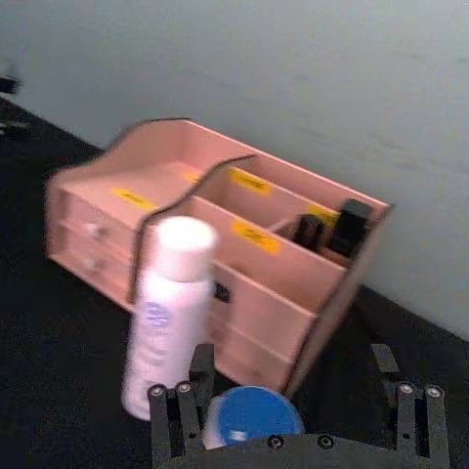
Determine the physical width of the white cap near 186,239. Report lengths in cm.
3.2 cm
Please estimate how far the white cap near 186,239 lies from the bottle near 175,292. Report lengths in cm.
3.2 cm
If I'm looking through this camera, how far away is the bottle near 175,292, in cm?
22.0 cm
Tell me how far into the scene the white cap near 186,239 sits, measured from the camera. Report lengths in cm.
21.5 cm
